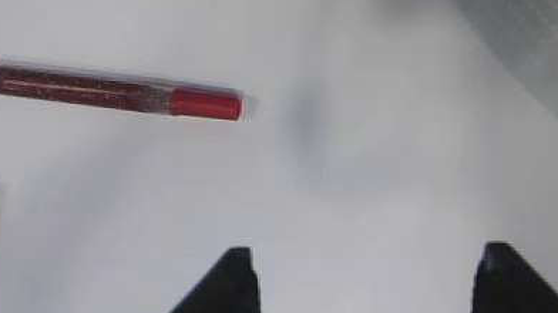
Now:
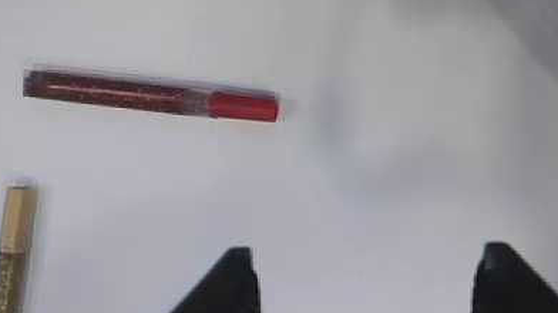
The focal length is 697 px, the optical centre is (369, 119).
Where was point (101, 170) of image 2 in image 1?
[58, 167]
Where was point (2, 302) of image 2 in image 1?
out of view
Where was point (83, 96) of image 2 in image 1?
[39, 91]
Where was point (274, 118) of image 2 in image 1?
[236, 116]
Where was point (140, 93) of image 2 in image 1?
[99, 89]
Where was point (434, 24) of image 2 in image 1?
[399, 24]
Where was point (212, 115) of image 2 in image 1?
[173, 113]
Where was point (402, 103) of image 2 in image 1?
[366, 102]
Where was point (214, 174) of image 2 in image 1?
[174, 172]
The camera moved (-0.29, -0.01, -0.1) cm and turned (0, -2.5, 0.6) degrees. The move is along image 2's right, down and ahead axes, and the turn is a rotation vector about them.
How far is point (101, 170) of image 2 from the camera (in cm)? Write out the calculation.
In image 1: (58, 167)
Lens distortion: small
Corrected for the turn = (58, 167) rotated by (0, 2.5, -0.6) degrees = (94, 169)
Disparity in x = 94 - 101 = -7 px, too small to triangulate
Estimated depth ≈ 36.1 cm
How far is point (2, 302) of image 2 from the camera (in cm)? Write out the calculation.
In image 1: out of view, so can't triangulate
Estimated depth ≈ 35.3 cm
